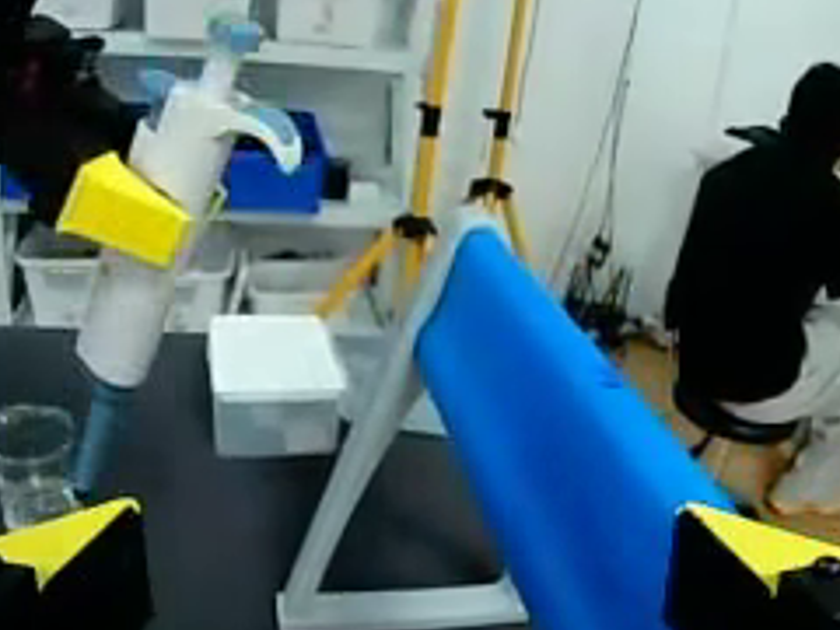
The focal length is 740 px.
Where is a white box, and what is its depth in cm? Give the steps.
Pixel: (278, 379)
Edge pixels: (211, 386), (344, 386)
Size in pixels = 344 − 211 = 133 px
Physical size ≈ 10.4 cm
Distance = focal length × physical size ÷ size in pixels = 740 × 10.4 ÷ 133 = 57.9 cm
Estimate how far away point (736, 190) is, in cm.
144.3
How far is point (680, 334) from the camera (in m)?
1.551
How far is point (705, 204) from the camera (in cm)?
151.1
